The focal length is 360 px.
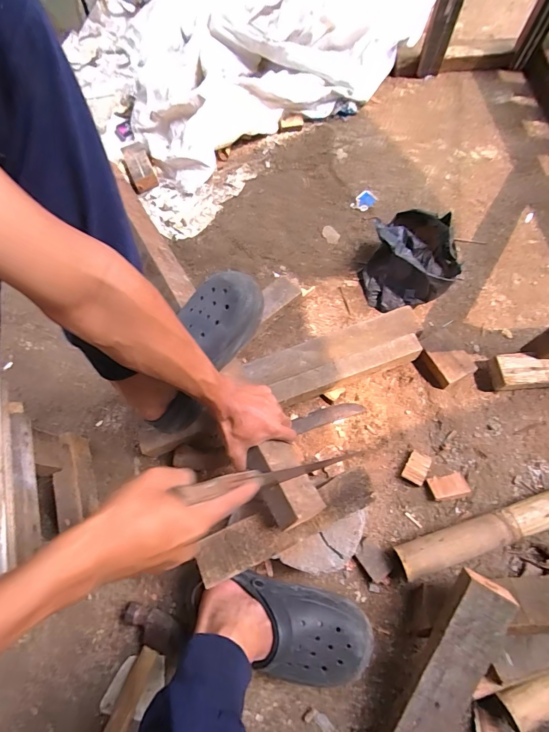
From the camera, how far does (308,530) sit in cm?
51.7

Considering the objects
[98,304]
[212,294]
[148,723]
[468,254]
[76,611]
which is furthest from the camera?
[468,254]

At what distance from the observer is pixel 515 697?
0.485 m

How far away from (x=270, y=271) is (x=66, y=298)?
0.581 meters

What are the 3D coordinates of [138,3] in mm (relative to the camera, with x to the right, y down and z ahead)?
(-418, -1114, 1116)

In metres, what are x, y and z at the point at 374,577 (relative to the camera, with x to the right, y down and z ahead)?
(0.156, 0.328, 0.564)

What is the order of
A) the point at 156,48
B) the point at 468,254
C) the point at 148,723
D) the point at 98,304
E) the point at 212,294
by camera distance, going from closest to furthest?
the point at 98,304 → the point at 148,723 → the point at 212,294 → the point at 468,254 → the point at 156,48

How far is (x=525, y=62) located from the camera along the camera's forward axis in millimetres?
1014

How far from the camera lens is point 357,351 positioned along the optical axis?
68.6 cm

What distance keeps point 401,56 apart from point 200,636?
4.488 ft

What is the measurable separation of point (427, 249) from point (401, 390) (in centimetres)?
29.2

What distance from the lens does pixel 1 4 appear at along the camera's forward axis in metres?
0.222

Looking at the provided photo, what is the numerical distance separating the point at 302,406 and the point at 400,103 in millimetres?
878

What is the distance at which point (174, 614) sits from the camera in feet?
1.926

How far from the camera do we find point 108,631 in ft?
1.938

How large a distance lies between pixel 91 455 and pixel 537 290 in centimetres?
94.4

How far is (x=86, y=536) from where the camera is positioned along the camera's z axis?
26.9 cm

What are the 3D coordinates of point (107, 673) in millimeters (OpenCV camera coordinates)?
(-259, 476, 563)

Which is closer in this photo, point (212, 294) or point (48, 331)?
point (212, 294)

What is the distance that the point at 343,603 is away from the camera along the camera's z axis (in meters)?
0.541

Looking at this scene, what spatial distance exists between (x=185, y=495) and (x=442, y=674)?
43.1 centimetres

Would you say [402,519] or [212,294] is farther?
[402,519]
